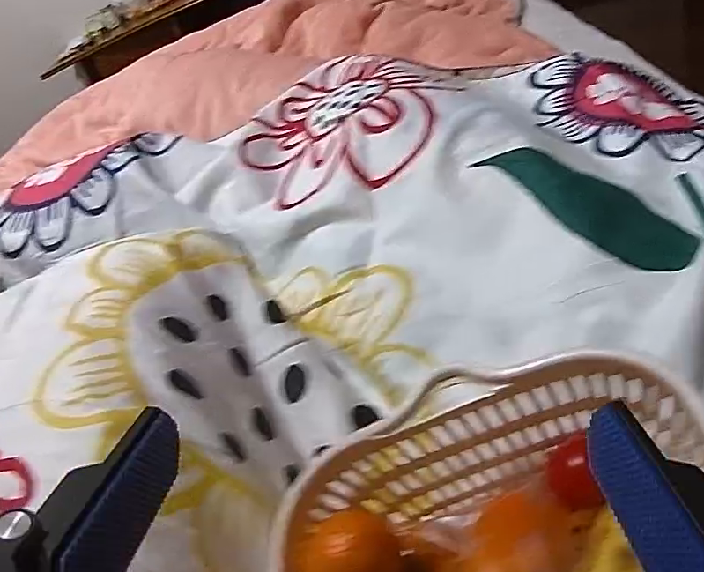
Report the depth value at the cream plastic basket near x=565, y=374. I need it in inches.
Approximately 6.8 inches.

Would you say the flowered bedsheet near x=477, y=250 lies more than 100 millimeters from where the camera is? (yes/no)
yes

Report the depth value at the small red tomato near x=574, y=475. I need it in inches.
Somewhere near 7.0 inches.

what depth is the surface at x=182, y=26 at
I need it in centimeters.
It's 204.6 centimeters away.

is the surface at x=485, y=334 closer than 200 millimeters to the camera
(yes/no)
no

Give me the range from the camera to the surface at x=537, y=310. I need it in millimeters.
261 millimeters, roughly.

